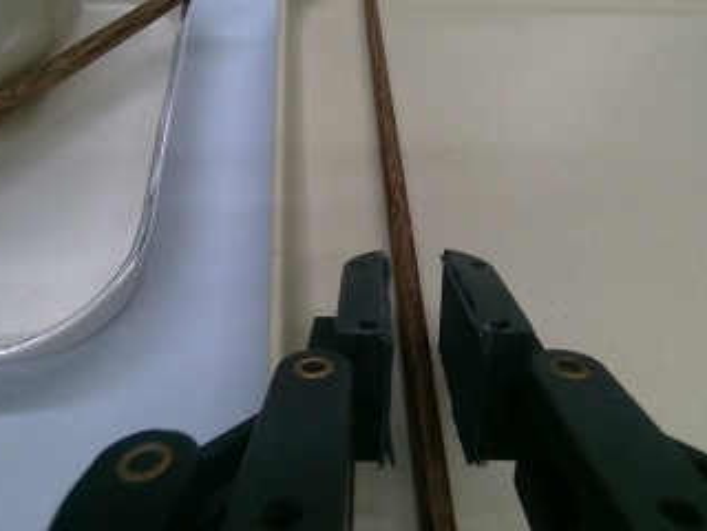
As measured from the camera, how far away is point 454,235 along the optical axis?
12.5 cm

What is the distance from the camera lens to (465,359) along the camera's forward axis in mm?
79

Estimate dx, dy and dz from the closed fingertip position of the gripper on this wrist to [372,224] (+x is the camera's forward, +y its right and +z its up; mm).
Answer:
(18, -7, 19)

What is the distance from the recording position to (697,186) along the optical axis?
14.6cm

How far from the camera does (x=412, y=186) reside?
0.457 ft

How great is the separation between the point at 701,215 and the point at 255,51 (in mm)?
155

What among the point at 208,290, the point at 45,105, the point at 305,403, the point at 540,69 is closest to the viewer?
the point at 305,403

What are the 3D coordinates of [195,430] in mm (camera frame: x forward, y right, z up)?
(104, -34, -35)

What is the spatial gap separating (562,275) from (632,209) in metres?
0.04

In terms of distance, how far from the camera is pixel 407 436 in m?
0.09

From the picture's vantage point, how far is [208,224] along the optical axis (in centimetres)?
13.1

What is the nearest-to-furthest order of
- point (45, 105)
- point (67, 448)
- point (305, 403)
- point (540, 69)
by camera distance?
point (305, 403)
point (67, 448)
point (45, 105)
point (540, 69)

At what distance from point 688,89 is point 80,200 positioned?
0.673ft

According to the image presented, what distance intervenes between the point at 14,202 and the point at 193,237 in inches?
1.93

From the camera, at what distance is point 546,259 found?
12.2 centimetres

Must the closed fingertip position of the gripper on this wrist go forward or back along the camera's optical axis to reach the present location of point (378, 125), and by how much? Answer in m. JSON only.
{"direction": "forward", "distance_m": 0.038}

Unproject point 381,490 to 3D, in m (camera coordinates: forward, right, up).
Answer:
(0.085, 0.005, -0.040)

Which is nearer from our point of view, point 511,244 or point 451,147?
point 511,244

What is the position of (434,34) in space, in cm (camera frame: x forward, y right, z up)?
(17.8, 3.0, 8.6)

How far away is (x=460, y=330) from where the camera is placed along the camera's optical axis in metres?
0.08

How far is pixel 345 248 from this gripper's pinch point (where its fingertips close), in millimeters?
23

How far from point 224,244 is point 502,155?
0.288 feet

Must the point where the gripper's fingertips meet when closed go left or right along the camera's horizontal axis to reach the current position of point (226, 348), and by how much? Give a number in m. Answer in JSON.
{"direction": "left", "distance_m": 0.042}

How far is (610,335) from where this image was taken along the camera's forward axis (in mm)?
104

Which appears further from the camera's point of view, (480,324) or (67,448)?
(67,448)

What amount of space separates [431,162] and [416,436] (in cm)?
8.5

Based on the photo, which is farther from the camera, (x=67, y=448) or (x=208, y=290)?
(x=208, y=290)
